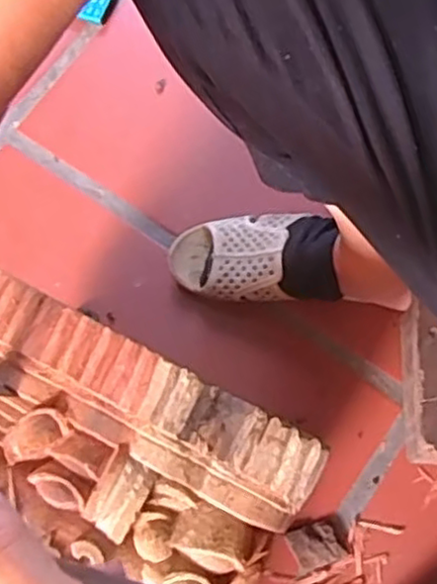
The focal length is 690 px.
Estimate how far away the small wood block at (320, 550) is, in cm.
60.6
